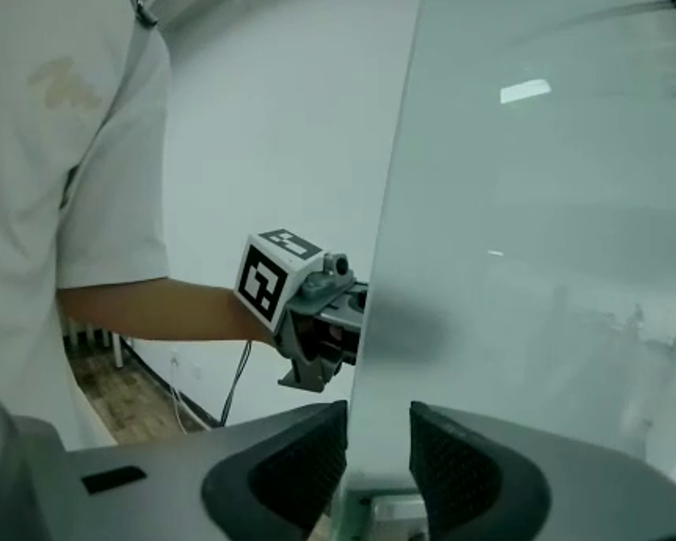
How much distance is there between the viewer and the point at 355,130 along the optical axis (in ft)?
2.62

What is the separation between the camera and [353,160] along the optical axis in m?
0.81

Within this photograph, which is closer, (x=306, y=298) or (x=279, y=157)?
(x=306, y=298)

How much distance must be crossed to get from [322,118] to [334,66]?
0.26m

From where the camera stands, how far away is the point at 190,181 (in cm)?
122.9

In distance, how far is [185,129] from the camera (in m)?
1.26

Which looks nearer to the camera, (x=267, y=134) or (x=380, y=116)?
(x=380, y=116)

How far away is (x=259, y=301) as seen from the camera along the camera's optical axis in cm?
23.0

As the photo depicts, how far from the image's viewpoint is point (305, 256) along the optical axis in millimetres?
236

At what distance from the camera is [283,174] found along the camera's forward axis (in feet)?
3.07

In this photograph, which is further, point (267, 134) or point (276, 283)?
point (267, 134)

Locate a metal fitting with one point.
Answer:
(392,522)

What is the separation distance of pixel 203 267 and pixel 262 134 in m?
0.72

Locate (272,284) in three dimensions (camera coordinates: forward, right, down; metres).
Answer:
(0.221, -0.061, 0.013)

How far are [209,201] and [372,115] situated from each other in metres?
0.88

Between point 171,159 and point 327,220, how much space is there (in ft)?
4.12

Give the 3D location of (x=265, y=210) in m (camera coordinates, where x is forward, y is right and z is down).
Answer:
(0.981, -0.303, -0.248)

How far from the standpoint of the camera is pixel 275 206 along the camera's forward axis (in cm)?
95.8
